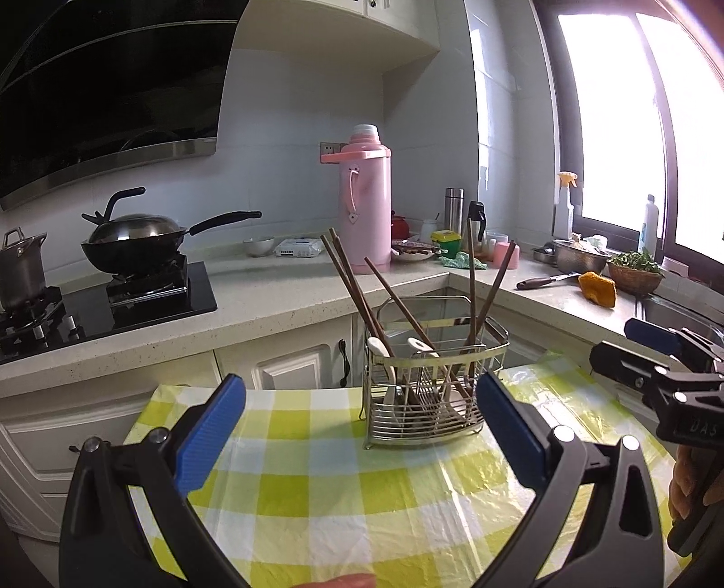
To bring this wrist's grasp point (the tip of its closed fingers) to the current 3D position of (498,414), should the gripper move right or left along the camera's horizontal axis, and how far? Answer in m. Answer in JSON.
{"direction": "right", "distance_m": 0.051}

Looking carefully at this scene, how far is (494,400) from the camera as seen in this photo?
0.093 meters

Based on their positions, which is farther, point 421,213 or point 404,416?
point 421,213

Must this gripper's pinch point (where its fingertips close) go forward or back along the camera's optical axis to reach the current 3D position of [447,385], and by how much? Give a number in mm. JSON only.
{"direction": "forward", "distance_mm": 146}

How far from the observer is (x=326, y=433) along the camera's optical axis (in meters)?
0.338

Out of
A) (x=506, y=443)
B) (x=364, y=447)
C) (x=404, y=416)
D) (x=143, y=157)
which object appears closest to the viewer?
(x=506, y=443)

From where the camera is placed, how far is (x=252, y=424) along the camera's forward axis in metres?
0.340

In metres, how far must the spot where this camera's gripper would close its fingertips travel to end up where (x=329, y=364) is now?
0.497

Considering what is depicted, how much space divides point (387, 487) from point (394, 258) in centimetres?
61.7

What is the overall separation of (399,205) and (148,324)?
1.037m

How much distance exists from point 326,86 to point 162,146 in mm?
695

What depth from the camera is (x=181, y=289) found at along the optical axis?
545mm

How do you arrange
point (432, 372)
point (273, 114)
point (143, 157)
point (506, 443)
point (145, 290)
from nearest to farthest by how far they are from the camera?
point (506, 443)
point (432, 372)
point (145, 290)
point (143, 157)
point (273, 114)

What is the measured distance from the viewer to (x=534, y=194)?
943mm

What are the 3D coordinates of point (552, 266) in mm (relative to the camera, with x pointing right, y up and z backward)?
(677, 111, -818)

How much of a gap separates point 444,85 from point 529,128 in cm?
41.3

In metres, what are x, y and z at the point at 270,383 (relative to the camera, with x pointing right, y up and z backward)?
(-0.185, -0.176, -0.535)

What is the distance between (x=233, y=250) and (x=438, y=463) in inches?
36.48

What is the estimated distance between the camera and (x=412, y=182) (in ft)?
3.484

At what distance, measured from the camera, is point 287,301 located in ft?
1.692

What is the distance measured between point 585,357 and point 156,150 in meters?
1.259

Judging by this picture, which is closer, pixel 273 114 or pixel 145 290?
pixel 145 290

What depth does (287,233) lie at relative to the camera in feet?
3.440

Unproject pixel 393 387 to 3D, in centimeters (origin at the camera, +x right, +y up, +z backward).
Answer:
(3.4, -9.4, -28.0)

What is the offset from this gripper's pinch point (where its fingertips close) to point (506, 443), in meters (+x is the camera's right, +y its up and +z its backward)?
(0.051, -0.017, 0.052)

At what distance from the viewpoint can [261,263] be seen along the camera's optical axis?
0.801 meters

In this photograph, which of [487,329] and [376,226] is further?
[376,226]
